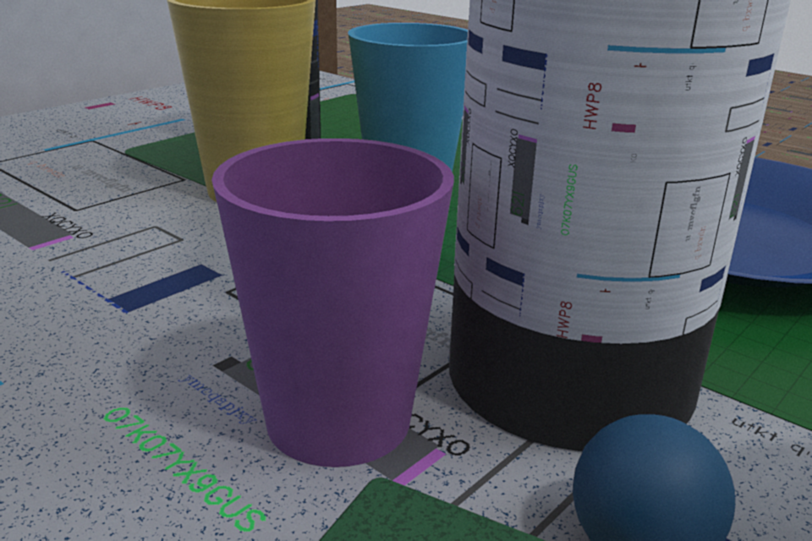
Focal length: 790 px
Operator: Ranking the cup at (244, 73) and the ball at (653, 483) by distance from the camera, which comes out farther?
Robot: the cup
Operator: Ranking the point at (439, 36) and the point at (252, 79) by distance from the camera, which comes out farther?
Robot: the point at (439, 36)
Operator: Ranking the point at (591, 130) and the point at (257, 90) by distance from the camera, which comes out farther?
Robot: the point at (257, 90)
